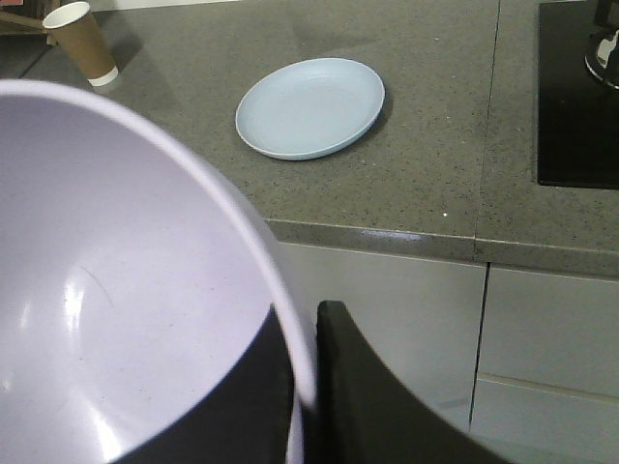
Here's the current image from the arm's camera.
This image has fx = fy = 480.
- What's the straight distance from the spot at pixel (588, 221) over to the spot at pixel (156, 315)?
A) 54.3 inches
B) 32.4 inches
C) 19.4 inches
- C
- From the camera, how far is the spot at pixel (520, 396)?
A) 126.8 inches
B) 64.4 inches
C) 32.7 inches
- C
- How much farther from the camera is the spot at pixel (309, 17) than the spot at pixel (588, 221)?
A) 16.7 inches
B) 28.9 inches
- A
